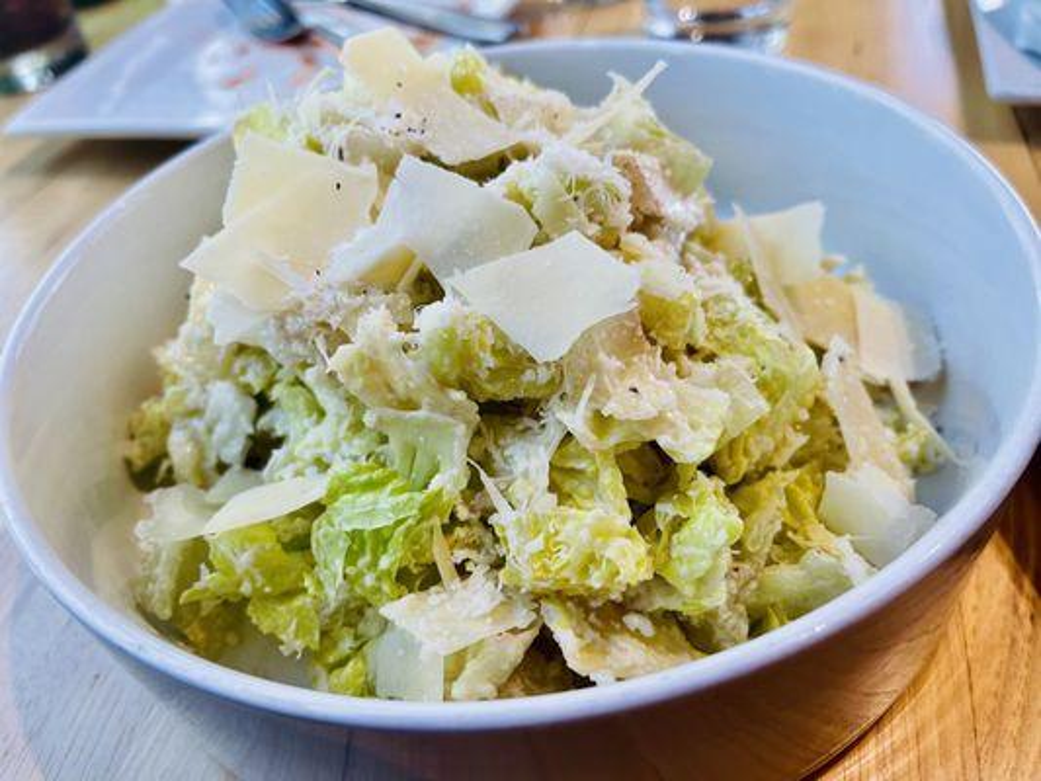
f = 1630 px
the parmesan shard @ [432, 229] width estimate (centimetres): 2.6
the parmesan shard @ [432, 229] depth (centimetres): 33.7
